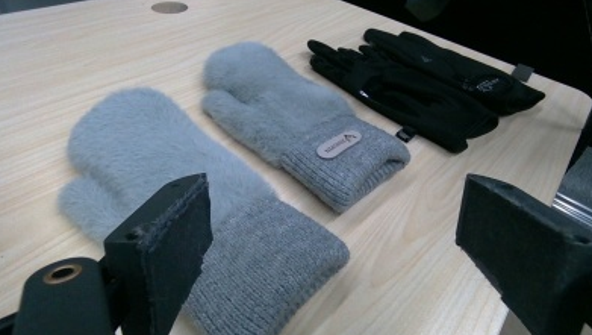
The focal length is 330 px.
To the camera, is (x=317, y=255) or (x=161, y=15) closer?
(x=317, y=255)

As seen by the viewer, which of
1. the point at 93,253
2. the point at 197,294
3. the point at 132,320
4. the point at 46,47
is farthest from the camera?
the point at 46,47

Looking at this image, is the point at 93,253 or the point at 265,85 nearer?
the point at 93,253

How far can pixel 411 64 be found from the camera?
0.374 meters

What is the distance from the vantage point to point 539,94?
1.138 feet

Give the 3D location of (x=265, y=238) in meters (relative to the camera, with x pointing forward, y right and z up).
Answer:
(0.179, -0.016, -0.039)

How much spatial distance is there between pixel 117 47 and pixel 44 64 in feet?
0.235

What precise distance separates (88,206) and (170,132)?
0.069 meters

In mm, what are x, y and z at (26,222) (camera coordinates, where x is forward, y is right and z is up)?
(208, -168, -34)

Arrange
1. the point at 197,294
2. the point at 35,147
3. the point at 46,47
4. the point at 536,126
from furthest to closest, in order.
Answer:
the point at 46,47 > the point at 536,126 > the point at 35,147 > the point at 197,294

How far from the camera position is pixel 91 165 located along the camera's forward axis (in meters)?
0.218

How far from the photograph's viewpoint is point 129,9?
45.2 centimetres

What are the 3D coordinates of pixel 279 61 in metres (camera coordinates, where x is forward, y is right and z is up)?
(0.318, -0.016, 0.102)

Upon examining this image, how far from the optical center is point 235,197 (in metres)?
0.199

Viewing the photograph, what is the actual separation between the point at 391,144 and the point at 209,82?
7.13 inches

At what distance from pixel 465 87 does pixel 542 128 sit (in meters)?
0.087

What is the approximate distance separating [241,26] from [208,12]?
0.206 ft

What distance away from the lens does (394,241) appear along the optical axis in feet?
0.708

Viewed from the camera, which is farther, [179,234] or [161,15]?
[161,15]

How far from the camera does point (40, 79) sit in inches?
12.60

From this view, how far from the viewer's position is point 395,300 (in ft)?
0.614

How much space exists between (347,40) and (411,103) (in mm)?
168

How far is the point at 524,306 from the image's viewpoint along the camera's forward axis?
0.235 feet
